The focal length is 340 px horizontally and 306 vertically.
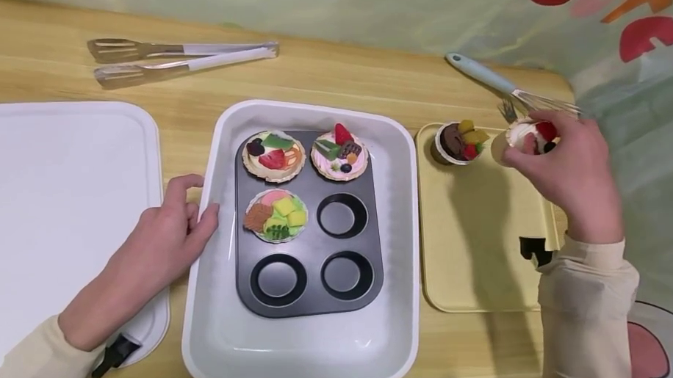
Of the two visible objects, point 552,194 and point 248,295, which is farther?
point 248,295

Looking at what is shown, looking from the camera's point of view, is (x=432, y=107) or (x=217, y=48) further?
(x=432, y=107)

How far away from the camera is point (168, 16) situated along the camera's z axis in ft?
1.591

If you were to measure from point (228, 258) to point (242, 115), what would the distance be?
0.197 meters

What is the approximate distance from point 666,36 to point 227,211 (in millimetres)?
623

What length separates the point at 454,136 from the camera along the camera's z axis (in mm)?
475

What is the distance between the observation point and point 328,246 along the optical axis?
1.417ft

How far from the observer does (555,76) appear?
625 millimetres

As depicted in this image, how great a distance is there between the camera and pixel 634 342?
1.589 feet

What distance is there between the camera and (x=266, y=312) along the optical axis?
1.292 feet

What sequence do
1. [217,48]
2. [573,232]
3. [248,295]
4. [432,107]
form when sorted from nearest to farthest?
[573,232] < [248,295] < [217,48] < [432,107]

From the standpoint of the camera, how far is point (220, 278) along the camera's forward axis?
0.404 m

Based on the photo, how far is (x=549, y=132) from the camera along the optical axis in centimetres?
39.6

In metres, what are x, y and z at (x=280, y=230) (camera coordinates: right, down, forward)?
(-0.062, 0.052, 0.378)

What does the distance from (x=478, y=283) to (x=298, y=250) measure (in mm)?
266

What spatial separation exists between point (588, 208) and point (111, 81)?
56.5 cm

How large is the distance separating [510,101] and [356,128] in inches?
11.36

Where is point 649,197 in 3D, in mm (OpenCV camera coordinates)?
(423, 12, 469)

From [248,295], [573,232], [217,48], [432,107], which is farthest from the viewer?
[432,107]

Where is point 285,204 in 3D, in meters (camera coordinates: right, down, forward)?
(-0.058, 0.019, 0.395)

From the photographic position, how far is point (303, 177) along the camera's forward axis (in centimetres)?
43.9

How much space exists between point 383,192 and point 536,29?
357mm
